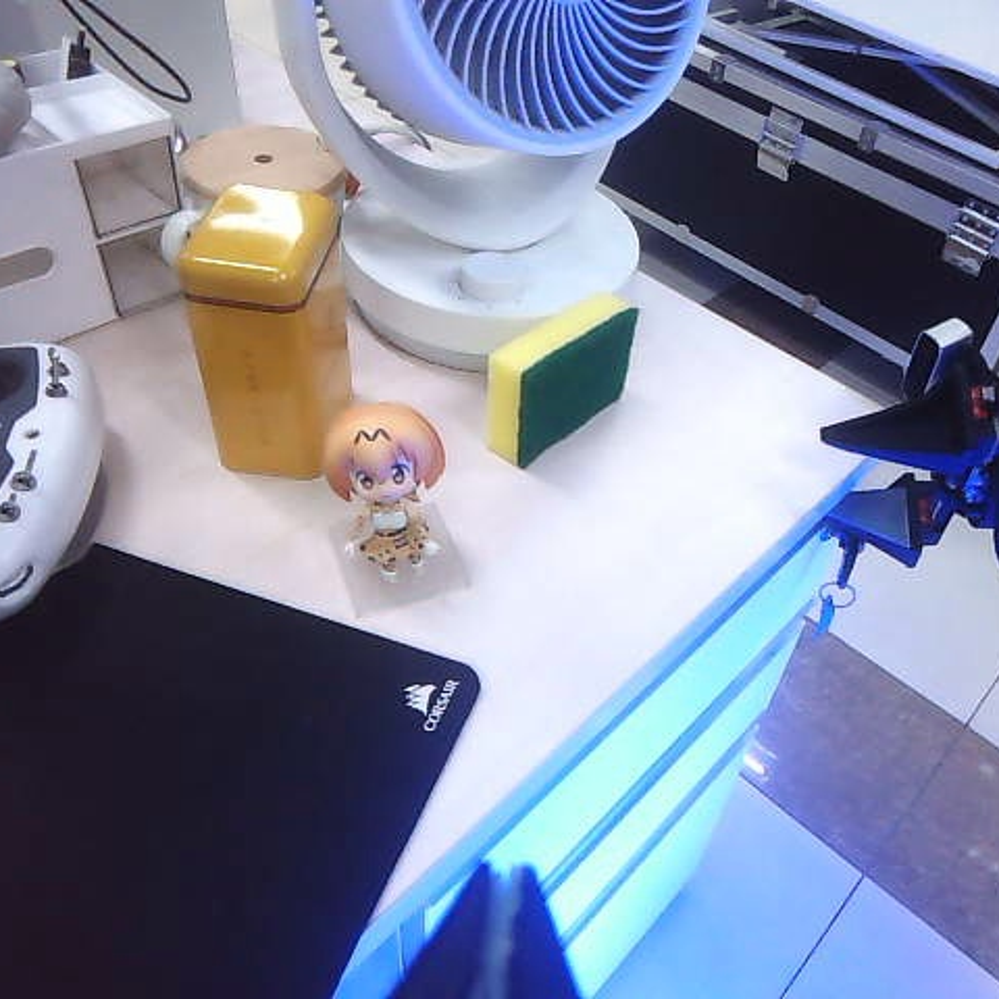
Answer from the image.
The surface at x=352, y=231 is 0.054 meters above the tabletop.
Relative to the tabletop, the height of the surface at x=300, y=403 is 0.054 meters.
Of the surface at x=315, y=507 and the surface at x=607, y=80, the surface at x=315, y=507 is lower.
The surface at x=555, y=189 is 0.080 meters above the tabletop.
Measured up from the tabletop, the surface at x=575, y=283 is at 0.050 meters.
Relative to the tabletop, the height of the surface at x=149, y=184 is 0.079 meters.
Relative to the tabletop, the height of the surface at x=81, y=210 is 0.077 meters.
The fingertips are 0.296 meters off the tabletop.
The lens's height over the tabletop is 0.391 meters.
